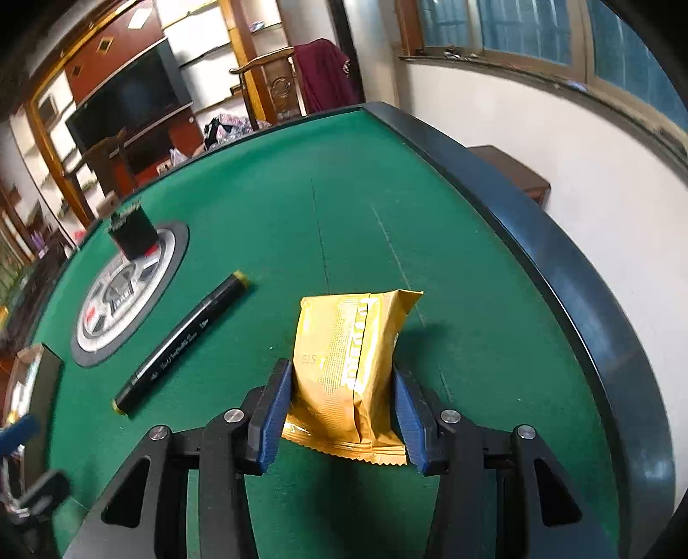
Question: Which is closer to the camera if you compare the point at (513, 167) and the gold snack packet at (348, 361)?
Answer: the gold snack packet at (348, 361)

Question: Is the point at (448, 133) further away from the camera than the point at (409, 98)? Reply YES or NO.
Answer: NO

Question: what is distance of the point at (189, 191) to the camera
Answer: 37.3 cm

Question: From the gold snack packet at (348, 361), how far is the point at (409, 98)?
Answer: 207.9 cm

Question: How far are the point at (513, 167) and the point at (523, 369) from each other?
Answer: 101.9 cm

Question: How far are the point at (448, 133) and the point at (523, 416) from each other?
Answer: 162.6 cm

